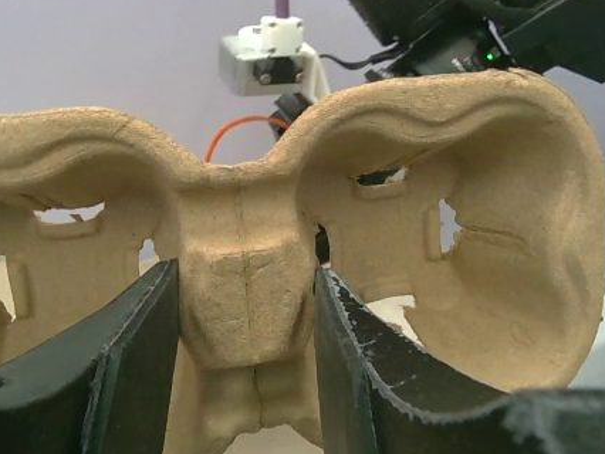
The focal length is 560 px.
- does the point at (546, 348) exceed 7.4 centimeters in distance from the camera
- Yes
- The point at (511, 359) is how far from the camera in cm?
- 17.6 centimeters
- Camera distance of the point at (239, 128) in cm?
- 70.1 centimeters
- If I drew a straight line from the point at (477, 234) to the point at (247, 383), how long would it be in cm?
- 9.0 centimeters
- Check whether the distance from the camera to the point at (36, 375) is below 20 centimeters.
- Yes
